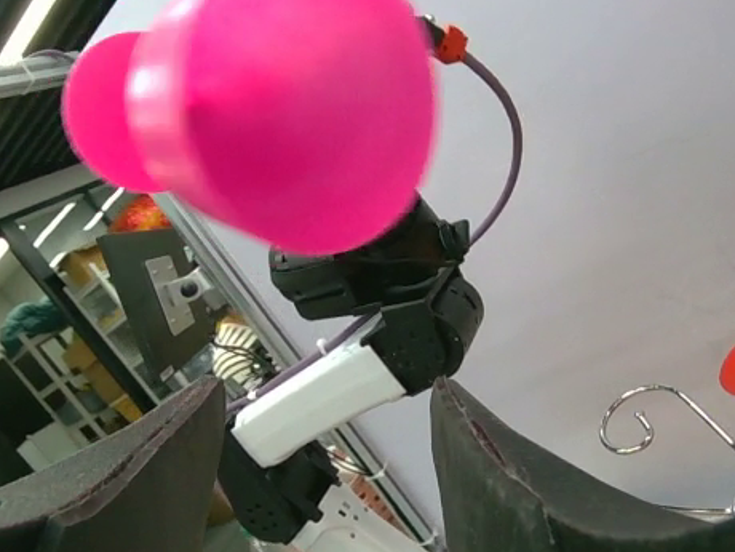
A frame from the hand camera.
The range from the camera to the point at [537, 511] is 7.2 centimeters.
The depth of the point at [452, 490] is 11.9 centimeters.
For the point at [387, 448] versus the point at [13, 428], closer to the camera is the point at [387, 448].
